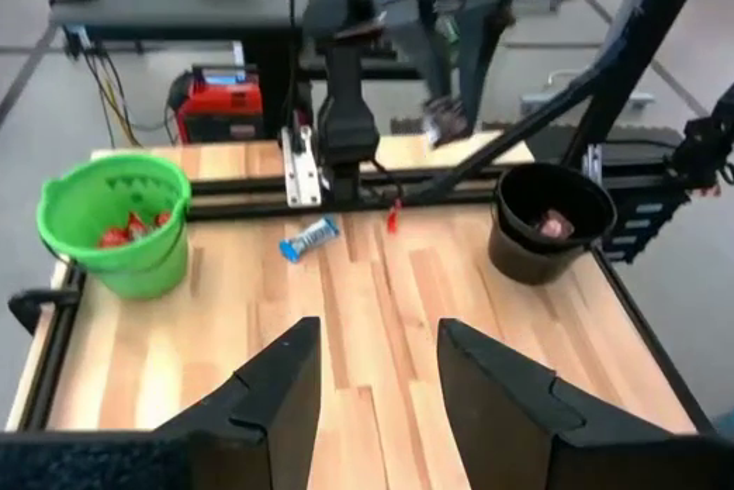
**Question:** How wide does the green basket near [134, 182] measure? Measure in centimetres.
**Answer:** Just about 15.6 cm.

